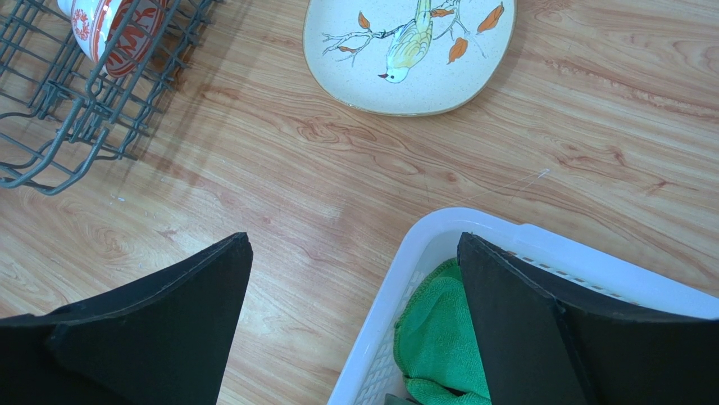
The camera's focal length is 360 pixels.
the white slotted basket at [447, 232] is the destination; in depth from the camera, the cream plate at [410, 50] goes closer
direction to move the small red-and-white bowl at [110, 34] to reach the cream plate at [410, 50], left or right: right
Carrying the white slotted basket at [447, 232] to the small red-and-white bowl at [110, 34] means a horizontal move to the left in the frame.
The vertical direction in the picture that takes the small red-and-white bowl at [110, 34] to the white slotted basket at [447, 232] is down.
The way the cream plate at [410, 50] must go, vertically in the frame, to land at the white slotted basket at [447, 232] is down.
